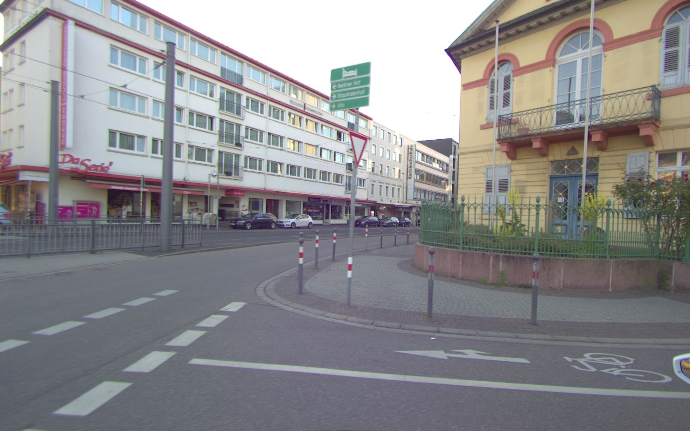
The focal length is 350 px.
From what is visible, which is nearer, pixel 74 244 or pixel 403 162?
pixel 74 244

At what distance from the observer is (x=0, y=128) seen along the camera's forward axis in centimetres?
2714

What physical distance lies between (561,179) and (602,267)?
27.3 feet

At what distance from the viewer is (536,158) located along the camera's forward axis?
13.6 metres

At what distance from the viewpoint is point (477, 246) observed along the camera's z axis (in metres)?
7.94

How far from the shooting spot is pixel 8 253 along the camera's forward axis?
8.87 metres

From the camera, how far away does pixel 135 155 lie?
26421mm

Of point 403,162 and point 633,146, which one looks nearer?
point 633,146

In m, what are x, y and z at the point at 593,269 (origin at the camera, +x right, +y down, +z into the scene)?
(5.15, 1.03, 7.40)

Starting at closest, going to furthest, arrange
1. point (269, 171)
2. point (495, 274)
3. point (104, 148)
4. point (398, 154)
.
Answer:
point (495, 274) → point (104, 148) → point (269, 171) → point (398, 154)

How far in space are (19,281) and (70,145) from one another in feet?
71.8

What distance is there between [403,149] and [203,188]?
4333 centimetres

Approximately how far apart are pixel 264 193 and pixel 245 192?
2559mm

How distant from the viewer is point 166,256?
976cm

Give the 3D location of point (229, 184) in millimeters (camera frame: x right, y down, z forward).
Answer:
(-10592, -2888, 31598)

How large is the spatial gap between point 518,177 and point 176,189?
2315cm

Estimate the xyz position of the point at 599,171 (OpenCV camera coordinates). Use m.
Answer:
(8.59, -1.52, 12.04)

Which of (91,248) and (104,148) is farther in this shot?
(104,148)

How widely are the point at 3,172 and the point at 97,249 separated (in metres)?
22.0

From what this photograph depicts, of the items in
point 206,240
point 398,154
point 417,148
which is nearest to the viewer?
point 206,240

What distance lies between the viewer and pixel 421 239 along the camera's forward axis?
381 inches

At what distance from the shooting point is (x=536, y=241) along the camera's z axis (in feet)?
25.6

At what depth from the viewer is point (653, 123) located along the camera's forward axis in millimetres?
10936
